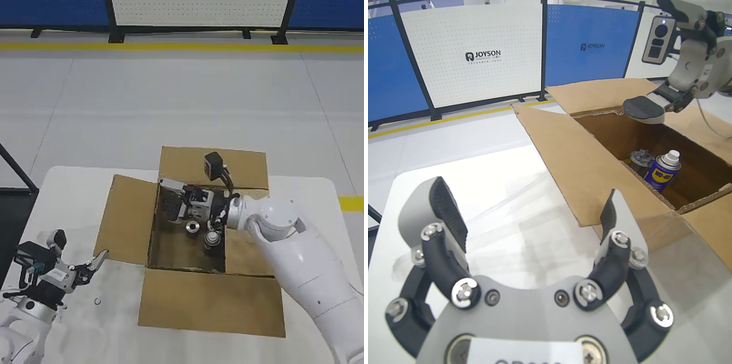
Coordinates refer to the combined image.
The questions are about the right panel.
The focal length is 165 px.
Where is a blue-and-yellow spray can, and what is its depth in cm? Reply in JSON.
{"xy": [663, 171], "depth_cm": 29.7}
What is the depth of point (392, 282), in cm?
26.3
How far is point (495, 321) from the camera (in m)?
0.05
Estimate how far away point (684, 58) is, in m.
0.18
